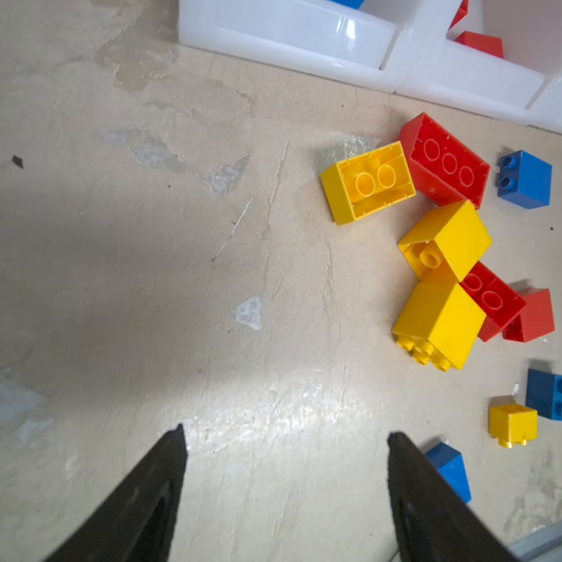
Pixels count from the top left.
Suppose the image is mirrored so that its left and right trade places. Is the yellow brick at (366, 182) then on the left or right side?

Left.

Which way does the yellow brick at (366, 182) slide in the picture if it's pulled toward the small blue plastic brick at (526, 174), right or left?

Right.

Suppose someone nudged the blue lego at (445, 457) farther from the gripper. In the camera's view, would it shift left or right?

Right.

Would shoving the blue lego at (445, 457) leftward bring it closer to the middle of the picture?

Yes.

